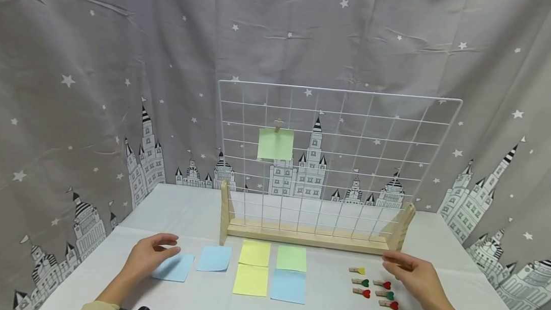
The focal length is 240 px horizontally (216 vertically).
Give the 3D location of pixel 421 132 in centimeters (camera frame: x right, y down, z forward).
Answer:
(43.6, -7.5, 74.3)

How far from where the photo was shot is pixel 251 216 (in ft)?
2.28

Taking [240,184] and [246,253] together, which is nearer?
[246,253]

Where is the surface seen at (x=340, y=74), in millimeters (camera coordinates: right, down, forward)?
(179, -246, 680)

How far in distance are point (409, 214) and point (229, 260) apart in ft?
1.48

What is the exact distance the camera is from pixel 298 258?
0.63m

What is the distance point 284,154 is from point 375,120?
0.35 m

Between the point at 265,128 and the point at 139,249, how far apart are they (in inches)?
15.83

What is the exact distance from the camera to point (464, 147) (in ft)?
2.39

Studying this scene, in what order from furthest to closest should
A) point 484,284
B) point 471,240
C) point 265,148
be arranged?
point 471,240 → point 484,284 → point 265,148

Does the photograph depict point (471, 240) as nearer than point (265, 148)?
No

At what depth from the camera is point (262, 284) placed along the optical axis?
1.859 feet

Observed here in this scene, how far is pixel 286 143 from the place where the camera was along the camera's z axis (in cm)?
52.3

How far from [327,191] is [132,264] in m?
0.61

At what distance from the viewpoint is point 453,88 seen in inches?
25.37

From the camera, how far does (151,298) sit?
52.5 centimetres

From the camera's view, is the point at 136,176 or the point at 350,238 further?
the point at 136,176

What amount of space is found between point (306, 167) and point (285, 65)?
36.1 cm

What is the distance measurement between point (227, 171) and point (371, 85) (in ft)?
1.77

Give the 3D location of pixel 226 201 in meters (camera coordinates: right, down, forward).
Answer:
(-0.130, 0.135, 0.639)

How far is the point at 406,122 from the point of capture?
0.74 metres

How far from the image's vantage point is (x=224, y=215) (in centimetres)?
64.2

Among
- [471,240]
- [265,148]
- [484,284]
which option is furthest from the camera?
[471,240]
